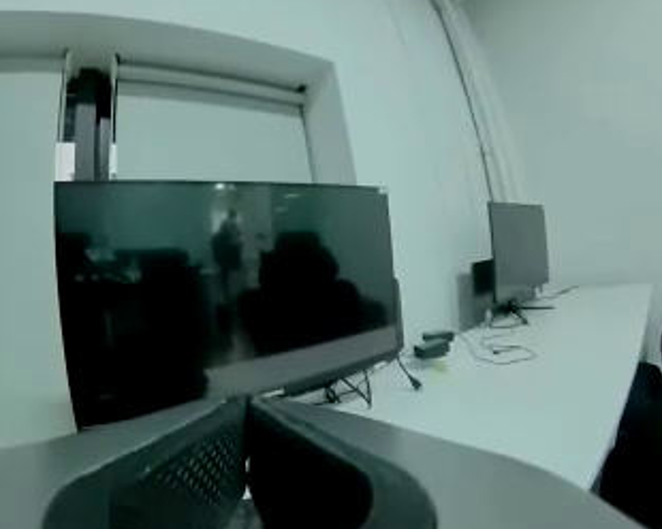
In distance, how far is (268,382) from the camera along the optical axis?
1.707 ft

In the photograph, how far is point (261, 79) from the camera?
1046mm

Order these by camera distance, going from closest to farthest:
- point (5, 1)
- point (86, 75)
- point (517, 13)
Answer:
point (5, 1) → point (86, 75) → point (517, 13)

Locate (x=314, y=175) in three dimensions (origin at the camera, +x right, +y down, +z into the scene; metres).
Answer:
(-0.053, -0.329, 1.179)

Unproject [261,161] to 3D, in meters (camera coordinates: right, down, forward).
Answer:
(-0.230, -0.357, 1.054)

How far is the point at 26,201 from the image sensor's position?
556mm

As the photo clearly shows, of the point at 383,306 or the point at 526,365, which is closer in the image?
the point at 383,306

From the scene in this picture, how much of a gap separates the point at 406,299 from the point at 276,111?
828 mm

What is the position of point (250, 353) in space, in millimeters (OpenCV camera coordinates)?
(-125, 145, 502)

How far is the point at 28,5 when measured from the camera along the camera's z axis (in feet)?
1.394

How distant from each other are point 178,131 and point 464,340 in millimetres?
1161

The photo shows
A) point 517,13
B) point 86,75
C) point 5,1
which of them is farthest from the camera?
point 517,13

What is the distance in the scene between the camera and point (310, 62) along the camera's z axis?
101.9 cm

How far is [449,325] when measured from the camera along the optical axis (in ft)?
4.342

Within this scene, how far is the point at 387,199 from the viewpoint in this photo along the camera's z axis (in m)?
0.700

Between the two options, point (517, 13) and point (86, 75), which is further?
point (517, 13)

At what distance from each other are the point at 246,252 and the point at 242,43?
756 mm

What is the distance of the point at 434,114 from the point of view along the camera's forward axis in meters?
1.459

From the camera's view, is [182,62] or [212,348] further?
[182,62]

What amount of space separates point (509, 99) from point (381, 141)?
1310mm

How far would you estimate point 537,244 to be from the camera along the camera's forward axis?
4.650 feet

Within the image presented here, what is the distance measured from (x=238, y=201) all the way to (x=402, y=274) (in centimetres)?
78.0

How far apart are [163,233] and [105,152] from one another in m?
0.590
